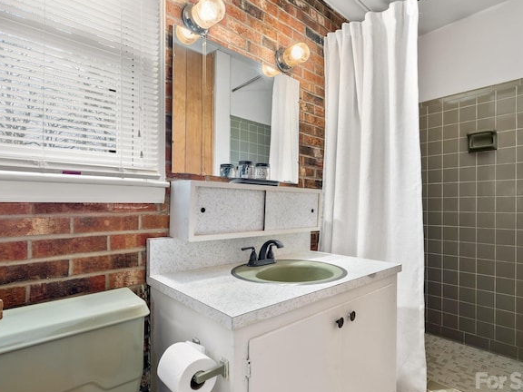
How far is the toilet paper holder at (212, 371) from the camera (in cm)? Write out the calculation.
Edges: (193, 339), (193, 389)
Real size ~ 13.8 cm
Size in pixels = 389 - 339 = 50 px
Focal length ~ 290 px
Depth = focal length * real size / size in pixels = 290 * 13.8 / 50 = 80.0 cm
